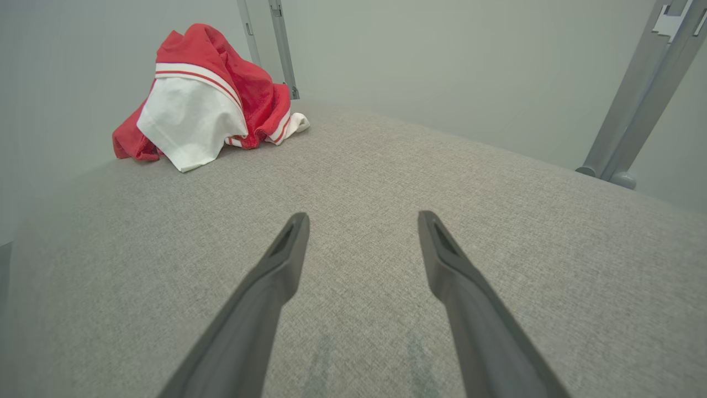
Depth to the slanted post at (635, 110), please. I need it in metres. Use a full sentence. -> The camera is separated from the slanted post at (635, 110) by 0.401 m.
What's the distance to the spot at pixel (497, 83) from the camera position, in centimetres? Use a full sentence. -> The depth of the spot at pixel (497, 83) is 51.8 cm.
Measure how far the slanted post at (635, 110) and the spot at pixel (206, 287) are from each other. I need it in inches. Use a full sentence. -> The slanted post at (635, 110) and the spot at pixel (206, 287) sit about 24.1 in from each other.
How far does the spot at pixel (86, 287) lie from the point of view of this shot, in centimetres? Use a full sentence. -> Measured from the camera, the spot at pixel (86, 287) is 18.8 cm away.
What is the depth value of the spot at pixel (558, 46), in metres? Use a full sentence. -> In this image, the depth of the spot at pixel (558, 46) is roughly 0.428 m.
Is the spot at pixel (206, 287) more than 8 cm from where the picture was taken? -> Yes
